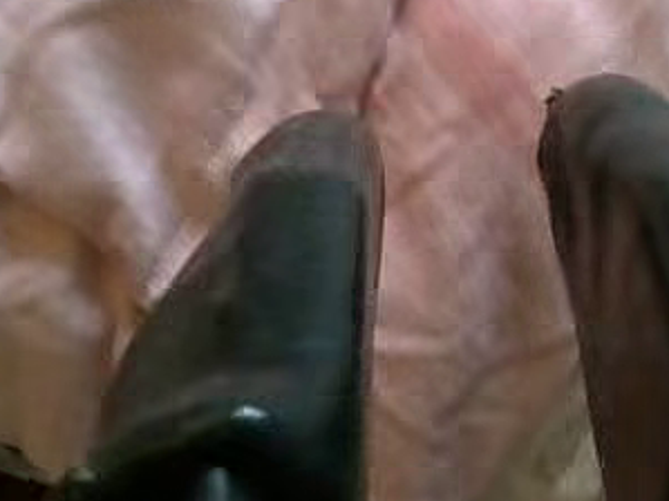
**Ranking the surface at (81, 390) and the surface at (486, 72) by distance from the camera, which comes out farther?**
the surface at (81, 390)

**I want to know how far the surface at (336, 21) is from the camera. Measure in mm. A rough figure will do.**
138 millimeters

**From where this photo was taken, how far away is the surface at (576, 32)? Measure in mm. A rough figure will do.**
131 millimeters

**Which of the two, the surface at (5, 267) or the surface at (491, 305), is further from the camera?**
the surface at (5, 267)

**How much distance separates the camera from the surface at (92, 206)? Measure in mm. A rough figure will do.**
150 millimeters

